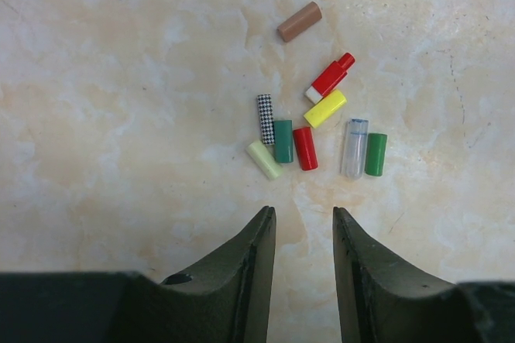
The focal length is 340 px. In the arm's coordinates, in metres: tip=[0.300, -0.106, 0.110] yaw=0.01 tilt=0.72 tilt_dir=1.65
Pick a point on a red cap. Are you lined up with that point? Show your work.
Red cap: at (303, 141)
Going straight down, the gripper lands at: (312, 179)
Error right in the image ≈ -0.006 m
Error up in the image ≈ 0.029 m
Image right, in the arm's axes = (cos(yaw), sin(yaw)) = (cos(0.01), sin(0.01)) = (1.000, 0.010)
Image up, in the arm's axes = (-sin(yaw), cos(yaw)) = (-0.010, 1.000)
Move = error right × image right + error up × image up = -0.006 × (1.000, 0.010) + 0.029 × (-0.010, 1.000) = (-0.006, 0.029) m
New position = tip + move = (0.300, -0.106) + (-0.006, 0.029) = (0.294, -0.077) m
Distance to move = √((-0.006)² + 0.029²) = 0.030 m
Lined up (within 0.02 m)? 0.030 ≥ 0.02, so no
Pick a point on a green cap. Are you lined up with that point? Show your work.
Green cap: at (376, 143)
Going straight down, the gripper lands at: (312, 179)
Error right in the image ≈ 0.045 m
Error up in the image ≈ 0.028 m
Image right, in the arm's axes = (cos(yaw), sin(yaw)) = (cos(0.01), sin(0.01)) = (1.000, 0.010)
Image up, in the arm's axes = (-sin(yaw), cos(yaw)) = (-0.010, 1.000)
Move = error right × image right + error up × image up = 0.045 × (1.000, 0.010) + 0.028 × (-0.010, 1.000) = (0.045, 0.028) m
New position = tip + move = (0.300, -0.106) + (0.045, 0.028) = (0.345, -0.078) m
Distance to move = √(0.045² + 0.028²) = 0.053 m
Lined up (within 0.02 m)? 0.053 ≥ 0.02, so no
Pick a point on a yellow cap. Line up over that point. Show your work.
Yellow cap: at (326, 108)
Going straight down, the gripper lands at: (312, 179)
Error right in the image ≈ 0.010 m
Error up in the image ≈ 0.052 m
Image right, in the arm's axes = (cos(yaw), sin(yaw)) = (cos(0.01), sin(0.01)) = (1.000, 0.010)
Image up, in the arm's axes = (-sin(yaw), cos(yaw)) = (-0.010, 1.000)
Move = error right × image right + error up × image up = 0.010 × (1.000, 0.010) + 0.052 × (-0.010, 1.000) = (0.009, 0.052) m
New position = tip + move = (0.300, -0.106) + (0.009, 0.052) = (0.309, -0.054) m
Distance to move = √(0.009² + 0.052²) = 0.053 m
Lined up before the move (within 0.02 m)? 0.053 ≥ 0.02, so no
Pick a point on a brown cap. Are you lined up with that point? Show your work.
Brown cap: at (301, 21)
Going straight down, the gripper lands at: (312, 179)
Error right in the image ≈ -0.008 m
Error up in the image ≈ 0.110 m
Image right, in the arm's axes = (cos(yaw), sin(yaw)) = (cos(0.01), sin(0.01)) = (1.000, 0.010)
Image up, in the arm's axes = (-sin(yaw), cos(yaw)) = (-0.010, 1.000)
Move = error right × image right + error up × image up = -0.008 × (1.000, 0.010) + 0.110 × (-0.010, 1.000) = (-0.009, 0.110) m
New position = tip + move = (0.300, -0.106) + (-0.009, 0.110) = (0.291, 0.004) m
Distance to move = √((-0.009)² + 0.110²) = 0.110 m
Lined up (within 0.02 m)? 0.110 ≥ 0.02, so no
